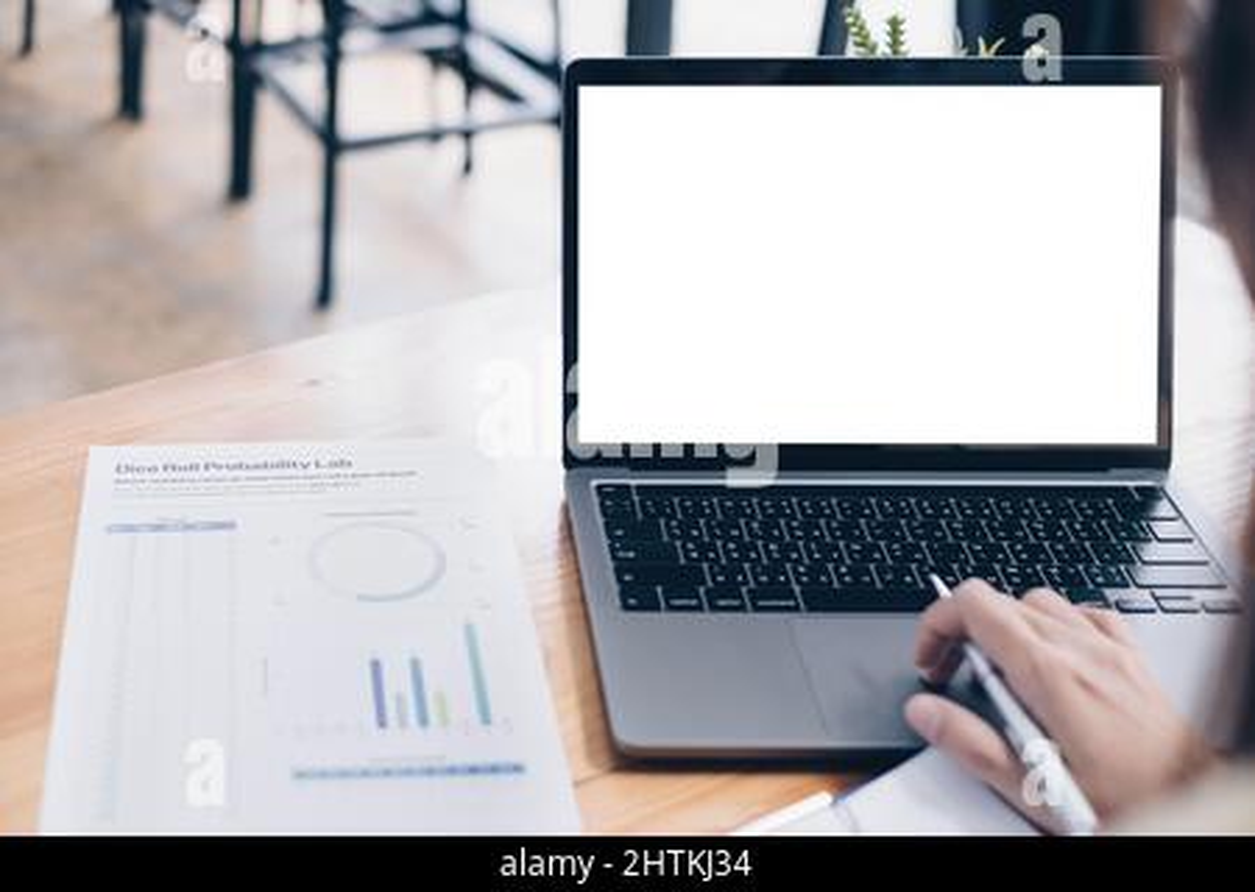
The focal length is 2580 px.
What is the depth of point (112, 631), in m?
1.113
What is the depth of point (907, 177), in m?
1.253
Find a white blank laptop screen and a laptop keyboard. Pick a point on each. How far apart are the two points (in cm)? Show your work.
White blank laptop screen: pixel (868, 266), depth ≈ 125.6 cm
Laptop keyboard: pixel (896, 547), depth ≈ 119.0 cm
Difference in the image plane ≈ 13.5 cm
Depth difference = 125.6 − 119.0 = 6.6 cm
Distance = √(difference in the image plane² + depth difference²) = √(13.5² + 6.6²) = 15.0 cm
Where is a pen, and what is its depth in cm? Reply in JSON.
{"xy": [1030, 745], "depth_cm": 103.9}
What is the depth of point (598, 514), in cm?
121.2
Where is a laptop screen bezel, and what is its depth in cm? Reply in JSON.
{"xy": [860, 76], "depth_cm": 124.4}
